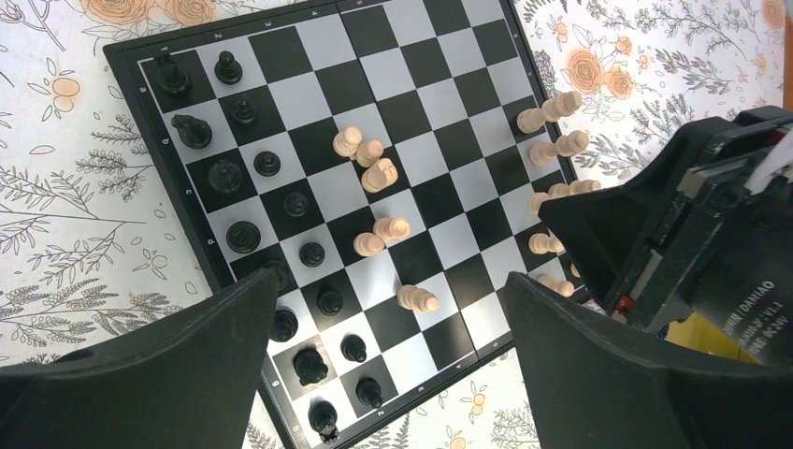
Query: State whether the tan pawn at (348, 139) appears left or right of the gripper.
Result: Left.
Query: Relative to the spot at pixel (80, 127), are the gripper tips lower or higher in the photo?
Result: Lower.
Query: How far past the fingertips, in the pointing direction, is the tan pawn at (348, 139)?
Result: Approximately 11.5 centimetres.
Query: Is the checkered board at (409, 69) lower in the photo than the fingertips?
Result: No.
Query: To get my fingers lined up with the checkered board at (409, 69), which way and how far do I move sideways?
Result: 0.9 centimetres right.
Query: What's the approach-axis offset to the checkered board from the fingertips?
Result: Approximately 18.7 centimetres.
